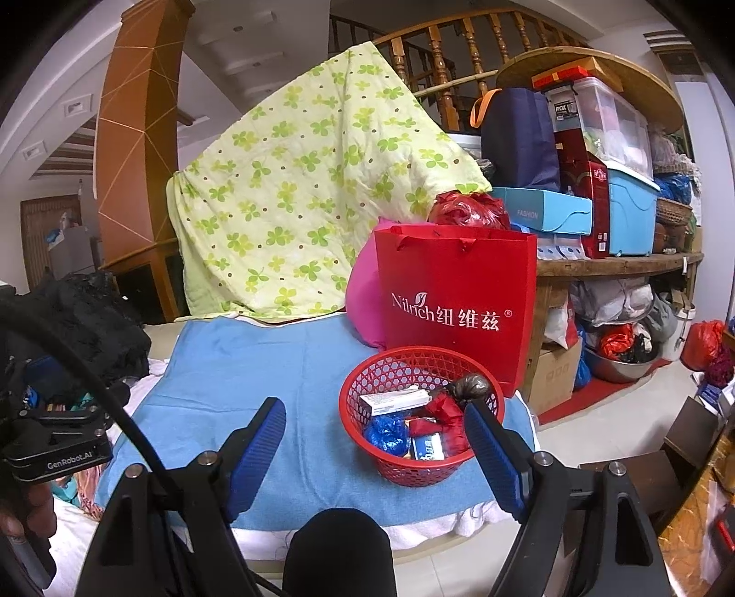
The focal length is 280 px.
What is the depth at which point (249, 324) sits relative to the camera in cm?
101.8

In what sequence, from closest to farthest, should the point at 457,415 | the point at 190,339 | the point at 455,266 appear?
the point at 457,415 < the point at 455,266 < the point at 190,339

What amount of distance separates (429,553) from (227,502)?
2.305 ft

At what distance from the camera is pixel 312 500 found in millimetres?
388

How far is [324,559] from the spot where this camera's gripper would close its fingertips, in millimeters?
294

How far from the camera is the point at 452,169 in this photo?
794 millimetres

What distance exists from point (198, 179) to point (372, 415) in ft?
4.672

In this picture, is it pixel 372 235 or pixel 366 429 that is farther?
pixel 372 235

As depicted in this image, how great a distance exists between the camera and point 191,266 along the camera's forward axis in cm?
120.8

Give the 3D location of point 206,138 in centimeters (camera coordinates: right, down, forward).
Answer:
(-254.0, -282.9, 306.7)

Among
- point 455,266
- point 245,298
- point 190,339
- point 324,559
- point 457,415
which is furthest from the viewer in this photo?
point 245,298

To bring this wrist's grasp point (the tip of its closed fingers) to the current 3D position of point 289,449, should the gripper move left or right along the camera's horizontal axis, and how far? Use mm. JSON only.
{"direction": "left", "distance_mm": 155}

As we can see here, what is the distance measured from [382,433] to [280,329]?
29.51 inches

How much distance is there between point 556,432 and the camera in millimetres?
911

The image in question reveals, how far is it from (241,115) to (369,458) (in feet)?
15.367

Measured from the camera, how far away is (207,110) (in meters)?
2.706

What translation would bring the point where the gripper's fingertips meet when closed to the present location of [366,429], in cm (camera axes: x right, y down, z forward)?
(-0.9, 12.0, 27.0)

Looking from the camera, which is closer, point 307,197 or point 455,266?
point 455,266

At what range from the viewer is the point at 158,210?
39.71 inches

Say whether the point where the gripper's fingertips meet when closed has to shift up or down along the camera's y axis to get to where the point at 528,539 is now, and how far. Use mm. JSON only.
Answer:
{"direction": "down", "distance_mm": 17}

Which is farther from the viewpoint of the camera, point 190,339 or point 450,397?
point 190,339

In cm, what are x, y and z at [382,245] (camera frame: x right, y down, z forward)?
(2.2, -17.1, 60.4)

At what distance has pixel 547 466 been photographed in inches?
2.78

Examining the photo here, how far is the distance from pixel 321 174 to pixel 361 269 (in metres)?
0.644

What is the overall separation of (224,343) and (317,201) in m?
0.766

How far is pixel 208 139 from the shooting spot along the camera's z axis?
309.5 centimetres

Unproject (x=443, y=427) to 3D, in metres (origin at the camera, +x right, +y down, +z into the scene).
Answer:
(0.107, 0.157, 0.397)
